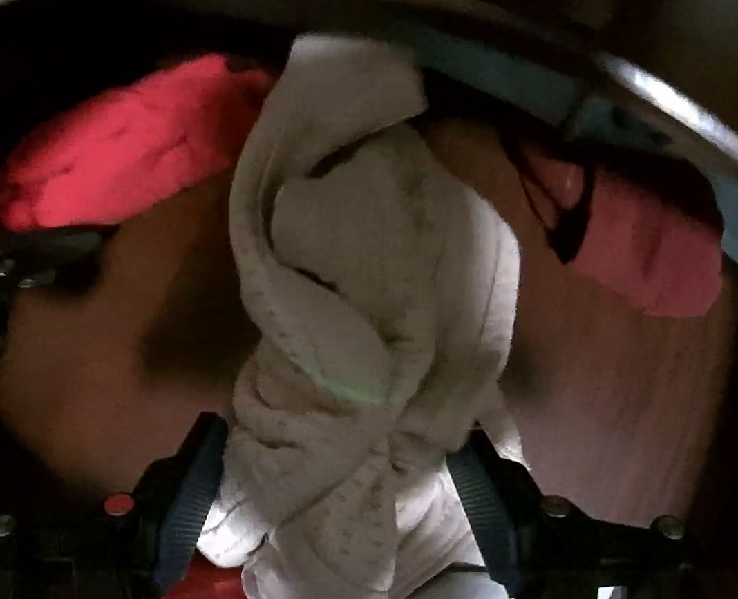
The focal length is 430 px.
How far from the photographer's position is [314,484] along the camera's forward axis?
96mm

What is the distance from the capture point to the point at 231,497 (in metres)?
0.100

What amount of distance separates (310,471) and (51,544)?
6.3 cm

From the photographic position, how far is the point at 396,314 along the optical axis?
0.103 meters

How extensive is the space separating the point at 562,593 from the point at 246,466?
0.263ft

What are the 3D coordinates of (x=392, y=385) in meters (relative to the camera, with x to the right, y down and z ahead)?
(0.006, 0.020, 0.099)

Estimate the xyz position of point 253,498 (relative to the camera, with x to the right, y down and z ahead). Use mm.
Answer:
(-29, 51, 97)

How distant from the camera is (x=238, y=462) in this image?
0.332 feet

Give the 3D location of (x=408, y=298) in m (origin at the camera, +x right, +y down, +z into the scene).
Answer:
(0.010, 0.000, 0.103)

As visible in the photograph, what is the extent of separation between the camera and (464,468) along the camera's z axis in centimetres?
9.9

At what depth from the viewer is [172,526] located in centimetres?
7.0

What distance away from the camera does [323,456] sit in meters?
0.096

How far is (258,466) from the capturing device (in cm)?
9.8

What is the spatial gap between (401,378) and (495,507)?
38 millimetres

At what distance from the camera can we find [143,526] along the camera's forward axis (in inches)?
2.55
